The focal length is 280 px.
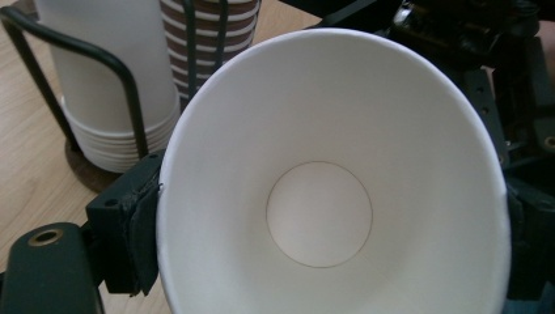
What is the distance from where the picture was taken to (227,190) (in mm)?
95

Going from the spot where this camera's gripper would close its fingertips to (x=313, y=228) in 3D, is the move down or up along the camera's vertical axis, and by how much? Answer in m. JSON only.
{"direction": "down", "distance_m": 0.023}

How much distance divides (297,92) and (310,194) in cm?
4.9

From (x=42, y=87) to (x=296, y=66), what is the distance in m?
0.17

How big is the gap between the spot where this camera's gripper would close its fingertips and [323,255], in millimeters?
35

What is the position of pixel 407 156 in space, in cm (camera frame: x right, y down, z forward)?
(4.1, 0.0, 8.7)

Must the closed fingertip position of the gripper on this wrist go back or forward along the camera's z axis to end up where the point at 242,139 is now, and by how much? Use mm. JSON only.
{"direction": "back", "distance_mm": 20}

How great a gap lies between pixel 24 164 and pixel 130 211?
22.1 centimetres

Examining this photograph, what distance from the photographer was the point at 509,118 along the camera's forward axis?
0.13 m

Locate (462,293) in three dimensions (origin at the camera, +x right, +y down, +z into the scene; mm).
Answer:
(45, 33, 68)

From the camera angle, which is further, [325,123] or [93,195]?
[93,195]

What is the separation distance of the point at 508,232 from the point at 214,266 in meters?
0.07

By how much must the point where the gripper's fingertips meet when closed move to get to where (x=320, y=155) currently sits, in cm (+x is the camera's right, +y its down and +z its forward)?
(0.7, -0.7, 0.4)

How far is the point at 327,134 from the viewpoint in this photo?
0.339 ft

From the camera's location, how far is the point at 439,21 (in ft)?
0.45

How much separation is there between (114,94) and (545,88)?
213 mm

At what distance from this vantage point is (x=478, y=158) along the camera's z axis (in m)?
0.07

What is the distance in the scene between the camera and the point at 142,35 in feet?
0.49

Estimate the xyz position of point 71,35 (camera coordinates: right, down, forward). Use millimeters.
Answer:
(-97, -57, 134)

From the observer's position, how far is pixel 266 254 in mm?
106

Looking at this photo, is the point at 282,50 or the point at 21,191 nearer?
the point at 282,50

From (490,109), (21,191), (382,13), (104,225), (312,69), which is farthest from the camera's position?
(21,191)

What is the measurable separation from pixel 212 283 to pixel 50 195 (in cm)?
19.4

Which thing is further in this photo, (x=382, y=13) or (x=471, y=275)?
(x=382, y=13)

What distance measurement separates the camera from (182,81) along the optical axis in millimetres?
258

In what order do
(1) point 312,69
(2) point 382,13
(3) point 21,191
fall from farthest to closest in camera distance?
(3) point 21,191 → (2) point 382,13 → (1) point 312,69

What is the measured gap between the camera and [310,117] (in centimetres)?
9.7
